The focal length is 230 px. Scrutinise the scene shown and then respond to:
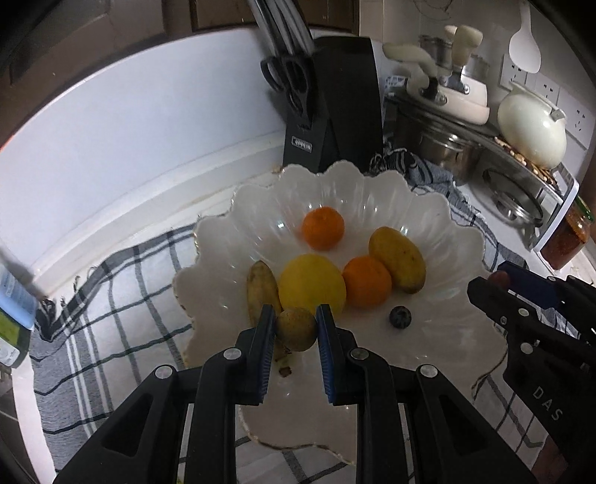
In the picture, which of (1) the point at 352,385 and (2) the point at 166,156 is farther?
(2) the point at 166,156

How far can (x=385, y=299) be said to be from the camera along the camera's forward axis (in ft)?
0.63

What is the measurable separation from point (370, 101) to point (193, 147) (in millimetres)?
261

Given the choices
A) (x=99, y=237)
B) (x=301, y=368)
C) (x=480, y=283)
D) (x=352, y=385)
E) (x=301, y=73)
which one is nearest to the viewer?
(x=352, y=385)

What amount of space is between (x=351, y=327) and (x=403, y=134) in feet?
1.22

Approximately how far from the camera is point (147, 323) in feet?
0.67

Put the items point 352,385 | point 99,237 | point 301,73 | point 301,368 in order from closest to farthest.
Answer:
point 352,385
point 301,368
point 301,73
point 99,237

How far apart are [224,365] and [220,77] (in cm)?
33.0

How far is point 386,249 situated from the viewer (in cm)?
20.9

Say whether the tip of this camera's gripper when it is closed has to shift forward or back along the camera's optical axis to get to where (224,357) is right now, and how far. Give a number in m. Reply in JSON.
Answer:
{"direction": "back", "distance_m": 0.058}

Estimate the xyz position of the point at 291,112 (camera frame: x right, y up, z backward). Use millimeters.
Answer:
(-5, 196, -277)

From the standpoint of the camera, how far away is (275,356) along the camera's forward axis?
167mm

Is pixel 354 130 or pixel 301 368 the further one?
pixel 354 130

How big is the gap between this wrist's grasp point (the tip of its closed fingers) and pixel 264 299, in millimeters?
61

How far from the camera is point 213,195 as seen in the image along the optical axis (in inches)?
13.42

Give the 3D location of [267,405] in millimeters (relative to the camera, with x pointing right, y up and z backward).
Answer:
(-18, -99, -124)

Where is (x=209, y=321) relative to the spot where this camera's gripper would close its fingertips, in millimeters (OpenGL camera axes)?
(-64, -17, -29)

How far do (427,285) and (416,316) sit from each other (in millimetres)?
38

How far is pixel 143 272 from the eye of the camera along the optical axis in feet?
0.80

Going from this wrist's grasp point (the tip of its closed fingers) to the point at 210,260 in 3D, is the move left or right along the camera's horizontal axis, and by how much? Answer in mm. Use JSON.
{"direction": "left", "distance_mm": 75}

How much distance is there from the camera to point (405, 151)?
33.2 centimetres

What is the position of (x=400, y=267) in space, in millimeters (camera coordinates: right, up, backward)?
(99, -13, -199)

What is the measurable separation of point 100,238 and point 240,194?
24.1 cm

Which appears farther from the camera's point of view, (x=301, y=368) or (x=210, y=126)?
(x=210, y=126)

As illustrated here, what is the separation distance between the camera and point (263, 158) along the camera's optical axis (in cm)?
35.4

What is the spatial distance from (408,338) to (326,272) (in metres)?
0.10

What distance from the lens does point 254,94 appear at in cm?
27.9
